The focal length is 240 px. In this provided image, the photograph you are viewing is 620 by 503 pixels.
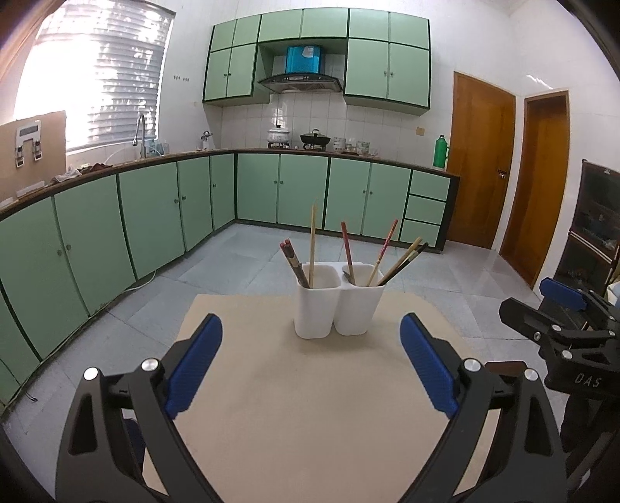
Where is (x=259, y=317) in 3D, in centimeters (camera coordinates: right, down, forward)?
(-10.6, 12.6, 45.9)

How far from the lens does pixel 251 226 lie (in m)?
2.416

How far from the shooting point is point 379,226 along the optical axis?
7.063 feet

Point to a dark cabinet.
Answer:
(597,232)

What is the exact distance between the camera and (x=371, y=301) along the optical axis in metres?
0.391

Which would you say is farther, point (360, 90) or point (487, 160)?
point (487, 160)

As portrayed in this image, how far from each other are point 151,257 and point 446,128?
9.896ft

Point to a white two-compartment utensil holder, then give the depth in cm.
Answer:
[336, 306], 39.7 cm

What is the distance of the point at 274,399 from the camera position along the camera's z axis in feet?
0.970

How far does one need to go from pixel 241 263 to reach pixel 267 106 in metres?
1.937

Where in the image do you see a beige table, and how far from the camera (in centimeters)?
(310,406), 28.9 centimeters

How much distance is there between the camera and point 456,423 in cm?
5.1

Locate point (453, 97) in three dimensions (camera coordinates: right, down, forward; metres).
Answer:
(1.576, -1.751, 1.868)

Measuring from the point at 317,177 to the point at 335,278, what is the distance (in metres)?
1.847

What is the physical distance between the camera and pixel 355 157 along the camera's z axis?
1.937 m

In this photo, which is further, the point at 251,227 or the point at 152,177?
the point at 251,227

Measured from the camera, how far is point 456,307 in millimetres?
1347

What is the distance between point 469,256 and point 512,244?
83.5cm

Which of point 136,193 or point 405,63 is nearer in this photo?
point 136,193

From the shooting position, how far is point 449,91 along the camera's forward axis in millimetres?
1848
